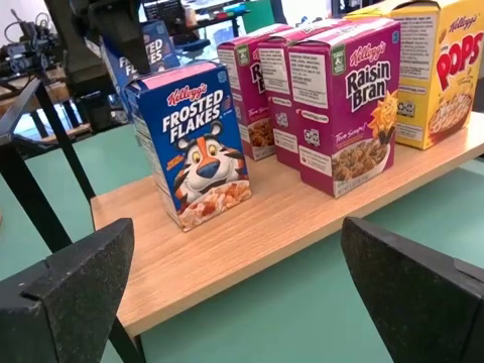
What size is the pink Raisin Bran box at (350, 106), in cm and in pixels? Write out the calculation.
Real span ≈ 12.3 cm
Edges: (342, 25), (358, 184)
Span in the image = √((358 − 342)² + (184 − 25)²) = 160 px
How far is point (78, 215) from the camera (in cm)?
41.5
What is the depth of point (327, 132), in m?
0.241
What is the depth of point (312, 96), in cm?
23.9
